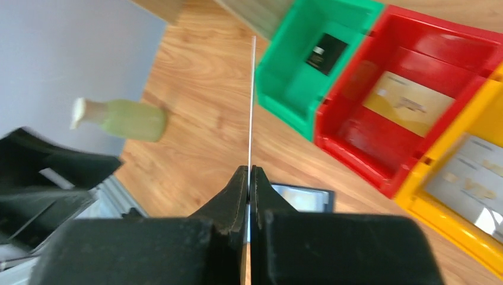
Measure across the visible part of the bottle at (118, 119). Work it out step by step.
Real size ≈ 7.9 cm
Opposite edges: (116, 135), (122, 99)
Apparent size = √((122 - 116)² + (135 - 99)²) = 36 px
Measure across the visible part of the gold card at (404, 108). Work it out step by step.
Real size ≈ 5.5 cm
Opposite edges: (397, 123), (417, 83)
Apparent size = √((417 - 397)² + (123 - 83)²) = 45 px
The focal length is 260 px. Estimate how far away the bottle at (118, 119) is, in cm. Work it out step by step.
Distance from the camera = focal length · real size / apparent size = 260 · 7.9 / 36 = 57.1 cm
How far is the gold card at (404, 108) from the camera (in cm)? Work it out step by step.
Distance from the camera = focal length · real size / apparent size = 260 · 5.5 / 45 = 31.8 cm
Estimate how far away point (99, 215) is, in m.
0.739
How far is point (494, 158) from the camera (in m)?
0.261
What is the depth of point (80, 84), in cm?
63.5
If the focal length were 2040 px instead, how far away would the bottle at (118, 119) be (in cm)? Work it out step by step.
Distance from the camera = focal length · real size / apparent size = 2040 · 7.9 / 36 = 447.7 cm
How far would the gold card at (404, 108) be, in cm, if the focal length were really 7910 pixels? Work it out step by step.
Distance from the camera = focal length · real size / apparent size = 7910 · 5.5 / 45 = 966.8 cm
